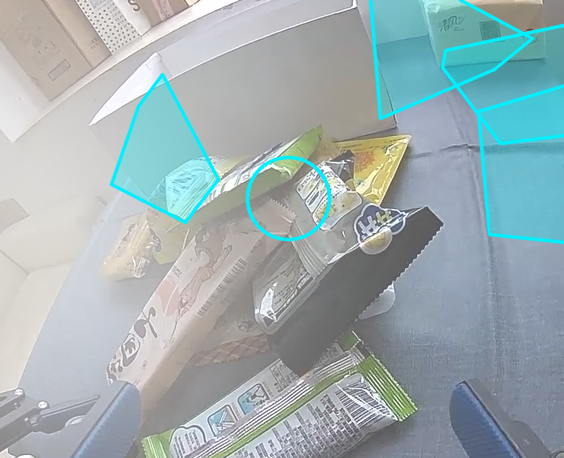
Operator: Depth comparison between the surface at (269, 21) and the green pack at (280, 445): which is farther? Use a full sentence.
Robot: Between the surface at (269, 21) and the green pack at (280, 445), the more distant from the lens is the surface at (269, 21).
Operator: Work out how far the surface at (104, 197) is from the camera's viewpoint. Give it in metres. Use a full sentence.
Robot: The surface at (104, 197) has a depth from the camera of 0.913 m.
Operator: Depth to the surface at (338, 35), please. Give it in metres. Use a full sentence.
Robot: The surface at (338, 35) appears at a camera distance of 0.265 m.
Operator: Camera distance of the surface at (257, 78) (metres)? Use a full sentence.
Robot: From the viewpoint of this photo, the surface at (257, 78) is 0.301 m away.
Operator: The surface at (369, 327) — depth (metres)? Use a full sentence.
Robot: Relative to the camera, the surface at (369, 327) sits at a depth of 0.204 m.
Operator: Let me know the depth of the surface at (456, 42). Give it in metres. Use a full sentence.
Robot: The photo places the surface at (456, 42) at a depth of 0.338 m.
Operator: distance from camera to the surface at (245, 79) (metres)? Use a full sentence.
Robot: Seen from the camera, the surface at (245, 79) lies at a depth of 0.302 m.
